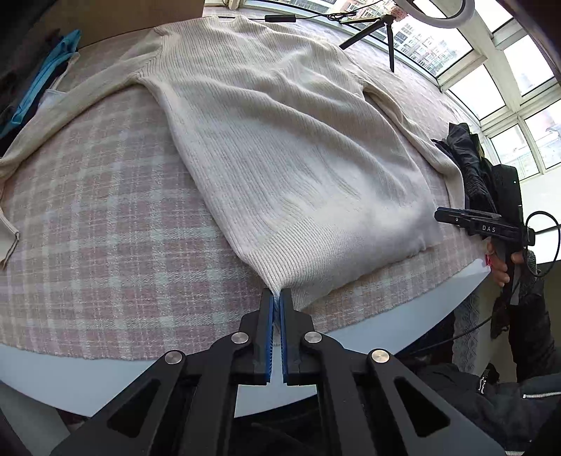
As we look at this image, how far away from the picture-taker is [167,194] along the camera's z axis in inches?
6.53

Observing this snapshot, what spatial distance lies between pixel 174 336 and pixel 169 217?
9.9cm

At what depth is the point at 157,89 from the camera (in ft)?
0.546

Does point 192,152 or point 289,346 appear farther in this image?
point 192,152

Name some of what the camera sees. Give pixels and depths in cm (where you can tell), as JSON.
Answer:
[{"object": "sweater", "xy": [280, 140], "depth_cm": 20.7}, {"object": "table", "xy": [70, 379]}, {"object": "checked cloth", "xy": [105, 228], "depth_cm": 14.2}]

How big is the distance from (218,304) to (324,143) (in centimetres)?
19.7

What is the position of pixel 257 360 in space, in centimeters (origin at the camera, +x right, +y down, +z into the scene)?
(-0.8, 4.4, 6.9)

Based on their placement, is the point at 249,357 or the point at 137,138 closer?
the point at 249,357

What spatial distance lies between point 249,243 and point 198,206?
58mm

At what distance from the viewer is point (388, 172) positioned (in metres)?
0.245

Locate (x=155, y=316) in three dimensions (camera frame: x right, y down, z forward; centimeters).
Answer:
(-9.8, 6.4, 14.5)

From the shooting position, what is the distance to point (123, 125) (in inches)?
6.23

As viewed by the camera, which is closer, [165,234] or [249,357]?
[249,357]

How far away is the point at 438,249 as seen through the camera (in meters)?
0.285

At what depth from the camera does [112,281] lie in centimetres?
13.8

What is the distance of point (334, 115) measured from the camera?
0.238 m

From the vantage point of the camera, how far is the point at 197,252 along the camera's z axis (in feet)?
0.548

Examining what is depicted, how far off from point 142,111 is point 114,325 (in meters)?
0.210
